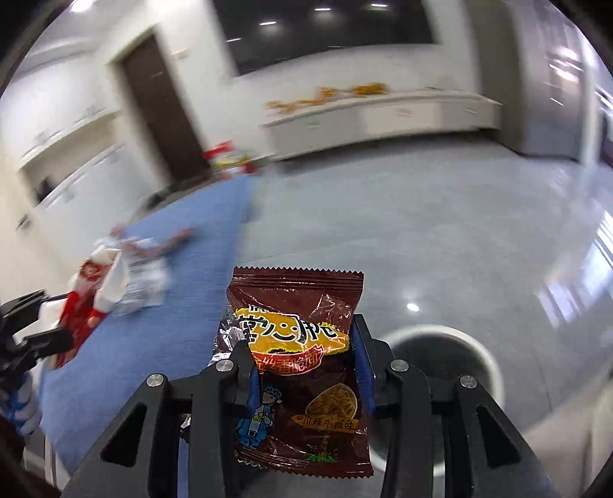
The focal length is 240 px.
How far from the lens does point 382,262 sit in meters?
0.81

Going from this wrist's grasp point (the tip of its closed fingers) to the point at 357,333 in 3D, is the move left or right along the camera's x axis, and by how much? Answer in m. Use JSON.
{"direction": "right", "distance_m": 0.021}

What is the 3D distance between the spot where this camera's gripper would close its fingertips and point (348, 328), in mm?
23

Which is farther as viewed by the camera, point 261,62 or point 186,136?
point 186,136

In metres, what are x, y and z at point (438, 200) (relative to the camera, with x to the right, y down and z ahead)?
(0.608, -0.292, 0.994)

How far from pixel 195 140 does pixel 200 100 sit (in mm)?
870

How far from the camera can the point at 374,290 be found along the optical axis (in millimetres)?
740

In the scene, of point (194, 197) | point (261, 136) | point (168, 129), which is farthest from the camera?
point (168, 129)

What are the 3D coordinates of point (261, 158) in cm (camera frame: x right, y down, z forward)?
(-41.6, -85.4, 180.9)

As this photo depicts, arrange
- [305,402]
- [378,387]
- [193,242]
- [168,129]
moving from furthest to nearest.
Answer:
[168,129], [193,242], [305,402], [378,387]

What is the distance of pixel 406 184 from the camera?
1.15 m

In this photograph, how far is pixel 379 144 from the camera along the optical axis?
1.65 metres

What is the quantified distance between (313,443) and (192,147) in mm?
2876

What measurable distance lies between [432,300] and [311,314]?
0.66 m

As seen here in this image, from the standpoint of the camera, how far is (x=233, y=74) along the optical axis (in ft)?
4.24

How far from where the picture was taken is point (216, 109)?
1.49 m

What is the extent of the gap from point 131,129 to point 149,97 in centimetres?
42.6

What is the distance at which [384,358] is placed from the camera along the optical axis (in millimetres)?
86

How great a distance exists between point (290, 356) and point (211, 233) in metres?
0.28

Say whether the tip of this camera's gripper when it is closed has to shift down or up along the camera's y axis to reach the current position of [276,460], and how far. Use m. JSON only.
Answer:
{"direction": "down", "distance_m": 0.060}

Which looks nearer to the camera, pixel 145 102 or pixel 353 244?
pixel 353 244

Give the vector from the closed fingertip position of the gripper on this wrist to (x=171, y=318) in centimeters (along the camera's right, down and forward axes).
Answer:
(-15.7, 2.7, 9.6)

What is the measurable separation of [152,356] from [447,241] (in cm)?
93.5

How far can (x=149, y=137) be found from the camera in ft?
6.75

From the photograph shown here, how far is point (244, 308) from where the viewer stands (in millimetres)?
121

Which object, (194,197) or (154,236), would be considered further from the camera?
(194,197)

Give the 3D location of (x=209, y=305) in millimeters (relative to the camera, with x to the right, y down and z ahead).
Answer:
(-103, 45, 222)
